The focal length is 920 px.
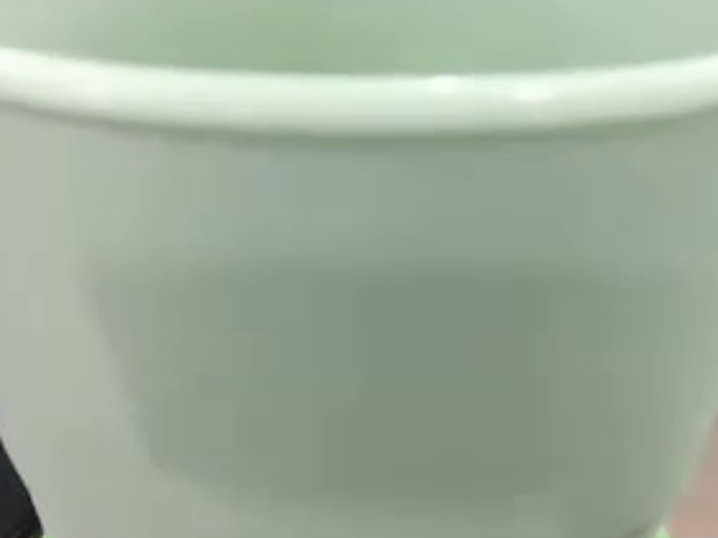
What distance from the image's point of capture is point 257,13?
0.381 feet

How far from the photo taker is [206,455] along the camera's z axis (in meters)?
0.063

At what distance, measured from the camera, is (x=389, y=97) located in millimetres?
48

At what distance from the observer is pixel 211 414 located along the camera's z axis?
0.197ft

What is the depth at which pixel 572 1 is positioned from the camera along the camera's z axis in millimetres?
108

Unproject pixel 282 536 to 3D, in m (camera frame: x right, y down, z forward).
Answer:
(-0.006, 0.020, 0.067)

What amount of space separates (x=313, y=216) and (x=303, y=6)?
0.242 feet

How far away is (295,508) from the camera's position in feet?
0.212

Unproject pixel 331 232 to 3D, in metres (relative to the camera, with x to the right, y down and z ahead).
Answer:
(-0.002, -0.002, 0.051)

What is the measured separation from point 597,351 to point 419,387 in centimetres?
1.2

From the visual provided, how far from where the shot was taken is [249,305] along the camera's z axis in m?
0.054

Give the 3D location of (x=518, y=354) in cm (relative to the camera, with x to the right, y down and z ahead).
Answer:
(1.0, 0.5, 5.8)

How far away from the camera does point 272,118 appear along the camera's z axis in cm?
4.8

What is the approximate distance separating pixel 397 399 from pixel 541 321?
1.0 cm

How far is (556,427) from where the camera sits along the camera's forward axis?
6.3cm
